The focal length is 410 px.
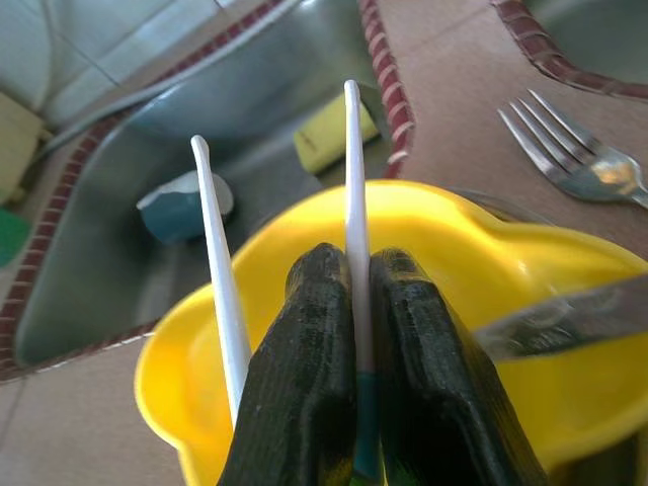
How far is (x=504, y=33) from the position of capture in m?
0.22

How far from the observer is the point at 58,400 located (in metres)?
0.27

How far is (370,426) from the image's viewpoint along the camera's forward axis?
7.3cm

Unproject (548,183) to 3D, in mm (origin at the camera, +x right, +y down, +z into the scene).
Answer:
(91, -21, 165)

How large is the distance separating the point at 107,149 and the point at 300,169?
0.24 meters

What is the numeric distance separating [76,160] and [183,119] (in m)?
0.14

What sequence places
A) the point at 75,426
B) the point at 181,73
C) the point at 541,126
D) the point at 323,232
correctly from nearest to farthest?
the point at 323,232 → the point at 541,126 → the point at 75,426 → the point at 181,73

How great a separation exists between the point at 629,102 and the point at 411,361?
0.544 feet

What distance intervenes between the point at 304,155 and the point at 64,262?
29.2cm

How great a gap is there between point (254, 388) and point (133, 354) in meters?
0.22

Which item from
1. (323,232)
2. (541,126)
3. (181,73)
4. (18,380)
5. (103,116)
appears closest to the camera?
(323,232)

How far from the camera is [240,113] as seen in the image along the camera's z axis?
501 mm

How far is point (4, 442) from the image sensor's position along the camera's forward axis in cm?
27.9

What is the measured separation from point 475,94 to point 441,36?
6.0 cm

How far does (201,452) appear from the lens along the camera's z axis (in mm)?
120

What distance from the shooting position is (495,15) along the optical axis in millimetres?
228

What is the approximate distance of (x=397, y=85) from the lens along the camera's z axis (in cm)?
24.4

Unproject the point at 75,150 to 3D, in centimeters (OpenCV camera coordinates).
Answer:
(-31.4, -10.9, 51.2)

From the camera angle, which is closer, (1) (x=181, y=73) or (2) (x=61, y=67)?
(1) (x=181, y=73)

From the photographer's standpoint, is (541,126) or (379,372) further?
(541,126)

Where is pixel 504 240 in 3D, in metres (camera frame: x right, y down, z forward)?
(0.048, 0.001, 0.108)

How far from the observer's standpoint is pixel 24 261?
42.4cm

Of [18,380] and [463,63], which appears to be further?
[18,380]
